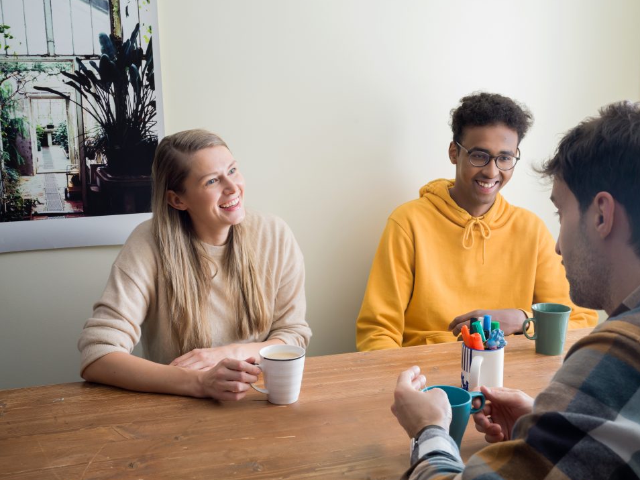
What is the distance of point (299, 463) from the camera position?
0.98 metres

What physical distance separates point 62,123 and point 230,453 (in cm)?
139

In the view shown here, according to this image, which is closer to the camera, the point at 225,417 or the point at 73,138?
the point at 225,417

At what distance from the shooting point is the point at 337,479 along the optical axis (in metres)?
0.93

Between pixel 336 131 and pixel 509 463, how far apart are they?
1.70 metres

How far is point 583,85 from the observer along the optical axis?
8.25ft

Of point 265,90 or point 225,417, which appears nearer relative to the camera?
point 225,417

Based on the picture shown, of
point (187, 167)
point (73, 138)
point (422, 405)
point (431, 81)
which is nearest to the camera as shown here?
point (422, 405)

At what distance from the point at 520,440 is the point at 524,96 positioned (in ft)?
6.67

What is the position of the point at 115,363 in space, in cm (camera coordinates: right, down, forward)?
(-46, 28, 130)

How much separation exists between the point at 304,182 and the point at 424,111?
57 centimetres

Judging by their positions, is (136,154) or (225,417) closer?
(225,417)

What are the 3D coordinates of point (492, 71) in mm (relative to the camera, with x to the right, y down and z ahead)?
(702, -689, 2390)

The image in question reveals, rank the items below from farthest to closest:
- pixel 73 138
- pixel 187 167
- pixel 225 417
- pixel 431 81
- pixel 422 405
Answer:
1. pixel 431 81
2. pixel 73 138
3. pixel 187 167
4. pixel 225 417
5. pixel 422 405

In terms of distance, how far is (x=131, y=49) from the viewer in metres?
1.94

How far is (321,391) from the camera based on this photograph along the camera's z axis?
125 centimetres

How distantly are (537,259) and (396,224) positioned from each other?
0.54 meters

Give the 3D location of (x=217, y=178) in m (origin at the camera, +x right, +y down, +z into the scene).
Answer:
(-0.29, -0.18, 1.66)

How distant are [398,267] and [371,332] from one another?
0.86 ft

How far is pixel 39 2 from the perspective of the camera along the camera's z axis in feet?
6.04

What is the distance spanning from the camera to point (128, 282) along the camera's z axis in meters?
1.51

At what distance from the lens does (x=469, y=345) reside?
4.03 ft

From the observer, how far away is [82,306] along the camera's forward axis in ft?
6.81
